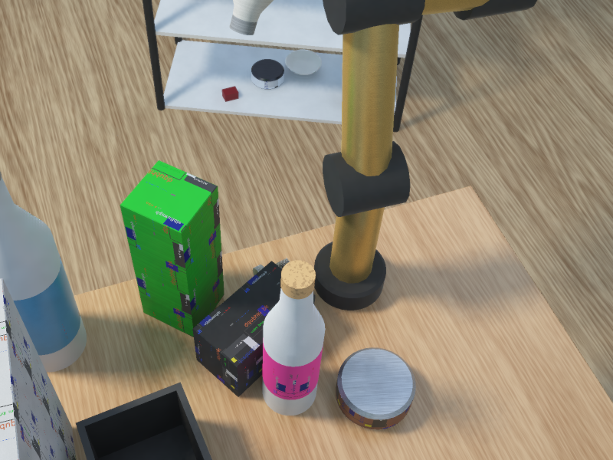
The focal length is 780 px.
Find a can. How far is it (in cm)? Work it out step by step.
Position in the image: (375, 388)
Opposite edges: (362, 426), (387, 350)
Apparent span = √((387 − 362)² + (426 − 350)²) = 80 px
True span ≈ 8.7 cm
Depth = focal length × true span ÷ apparent span = 780 × 8.7 ÷ 80 = 84.8 cm
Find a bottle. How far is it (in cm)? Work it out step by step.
Position in the image: (293, 343)
Opposite edges: (263, 337), (323, 338)
Apparent span = √((323 − 263)² + (338 − 337)²) = 60 px
True span ≈ 5.8 cm
Depth = focal length × true span ÷ apparent span = 780 × 5.8 ÷ 60 = 75.4 cm
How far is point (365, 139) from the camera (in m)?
0.75
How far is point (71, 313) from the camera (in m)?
0.82
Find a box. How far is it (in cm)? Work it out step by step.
Position in the image: (175, 245)
Opposite edges: (130, 251), (221, 246)
Apparent span = √((221 − 130)² + (251 − 246)²) = 91 px
True span ≈ 9.6 cm
Depth = focal length × true span ÷ apparent span = 780 × 9.6 ÷ 91 = 82.3 cm
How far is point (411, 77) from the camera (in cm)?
209.4
